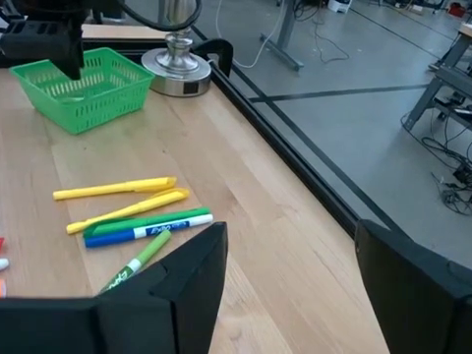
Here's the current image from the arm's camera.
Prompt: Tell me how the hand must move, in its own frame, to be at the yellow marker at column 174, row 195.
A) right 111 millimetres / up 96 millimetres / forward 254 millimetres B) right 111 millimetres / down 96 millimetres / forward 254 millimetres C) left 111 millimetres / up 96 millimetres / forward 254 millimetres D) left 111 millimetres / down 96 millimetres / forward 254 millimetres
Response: D

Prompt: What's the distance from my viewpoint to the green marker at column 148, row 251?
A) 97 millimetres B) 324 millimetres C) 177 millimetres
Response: B

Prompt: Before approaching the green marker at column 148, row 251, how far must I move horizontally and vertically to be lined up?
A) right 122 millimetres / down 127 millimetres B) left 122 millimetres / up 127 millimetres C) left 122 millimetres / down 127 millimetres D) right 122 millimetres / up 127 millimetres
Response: C

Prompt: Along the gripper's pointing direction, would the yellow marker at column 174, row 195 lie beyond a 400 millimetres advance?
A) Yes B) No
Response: B

